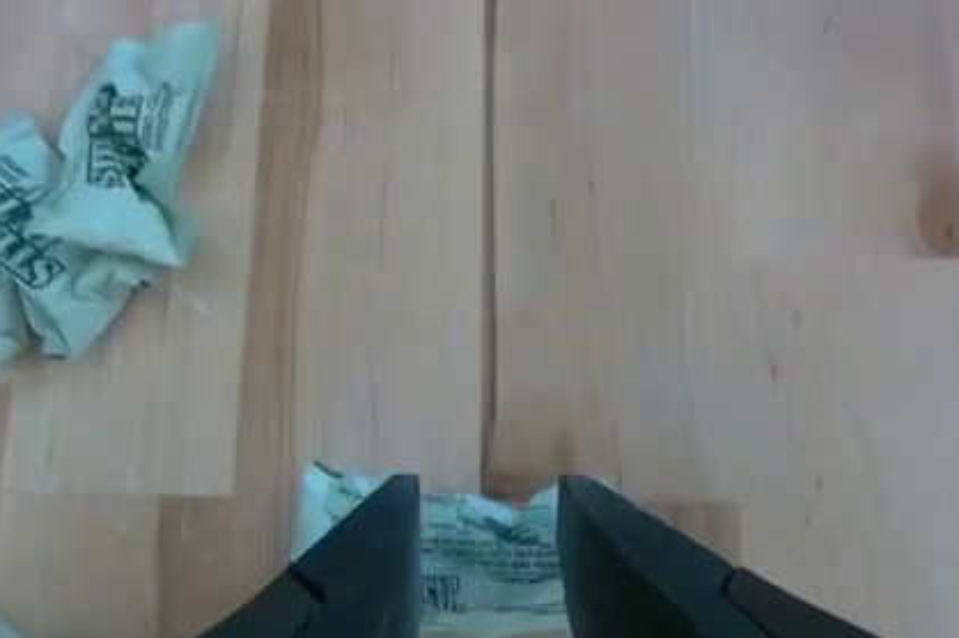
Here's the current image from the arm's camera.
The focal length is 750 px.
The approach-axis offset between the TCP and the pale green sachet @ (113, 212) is 3.3 cm.
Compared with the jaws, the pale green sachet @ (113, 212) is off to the left.
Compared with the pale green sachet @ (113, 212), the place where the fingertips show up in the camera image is lower.
